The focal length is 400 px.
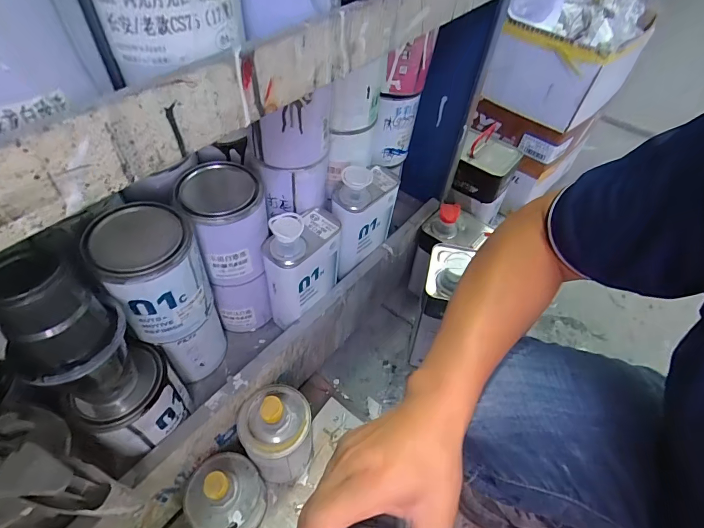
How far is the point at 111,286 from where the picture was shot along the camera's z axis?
380 millimetres

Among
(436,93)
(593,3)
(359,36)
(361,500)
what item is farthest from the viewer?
(593,3)

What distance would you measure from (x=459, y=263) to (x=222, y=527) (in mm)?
473

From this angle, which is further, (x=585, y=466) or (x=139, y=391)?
(x=139, y=391)

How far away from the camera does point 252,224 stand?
0.502 metres

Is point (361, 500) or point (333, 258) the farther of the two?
point (333, 258)

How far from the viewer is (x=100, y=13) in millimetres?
238

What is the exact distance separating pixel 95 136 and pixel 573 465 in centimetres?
43.5

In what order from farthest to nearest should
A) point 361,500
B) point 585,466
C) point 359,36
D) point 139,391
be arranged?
point 139,391
point 585,466
point 359,36
point 361,500

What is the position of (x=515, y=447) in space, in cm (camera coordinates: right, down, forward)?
(14.3, 16.1, 34.5)

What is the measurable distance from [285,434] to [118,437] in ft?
0.656

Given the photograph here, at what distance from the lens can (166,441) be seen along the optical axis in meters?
0.481

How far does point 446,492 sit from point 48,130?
0.313m

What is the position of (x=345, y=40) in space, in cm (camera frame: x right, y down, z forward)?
(-0.5, -16.8, 29.6)

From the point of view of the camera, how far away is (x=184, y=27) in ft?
0.799

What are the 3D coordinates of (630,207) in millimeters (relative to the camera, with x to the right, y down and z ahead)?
(193, -39, 273)

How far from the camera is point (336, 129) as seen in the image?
1.744 ft

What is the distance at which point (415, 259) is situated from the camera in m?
0.831

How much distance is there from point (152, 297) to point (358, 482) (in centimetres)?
27.7

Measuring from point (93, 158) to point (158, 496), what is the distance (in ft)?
1.607

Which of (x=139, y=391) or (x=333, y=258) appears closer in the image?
(x=139, y=391)

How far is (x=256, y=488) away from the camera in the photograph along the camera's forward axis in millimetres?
558

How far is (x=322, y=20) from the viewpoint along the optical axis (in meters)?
0.273
